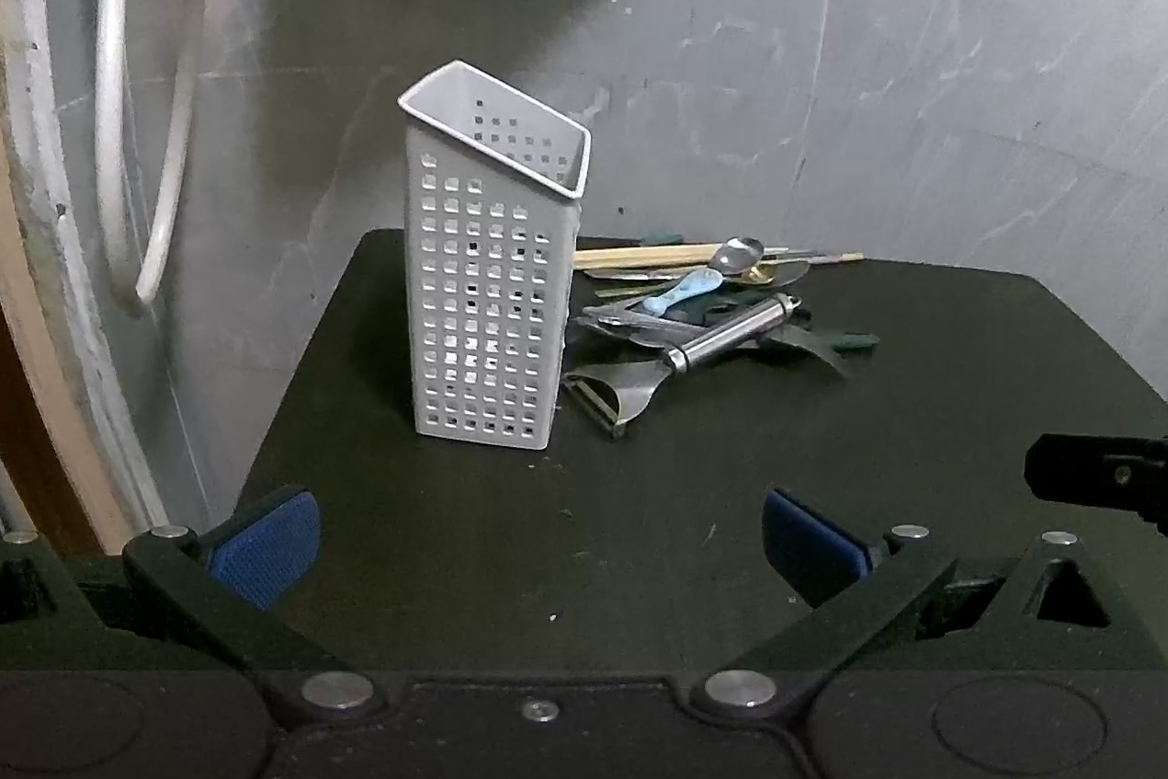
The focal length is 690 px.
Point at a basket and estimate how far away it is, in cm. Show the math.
Location: (498, 166)
Opposite edges: (406, 243), (571, 265)
Span in the image = √((571 − 406)² + (265 − 243)²) = 166 px
Real span ≈ 7.0 cm
Distance = focal length × real span ÷ span in the image = 690 × 7.0 ÷ 166 = 29.1 cm
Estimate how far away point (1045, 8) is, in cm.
46.5
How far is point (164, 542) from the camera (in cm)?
9.0
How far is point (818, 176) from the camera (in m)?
0.554
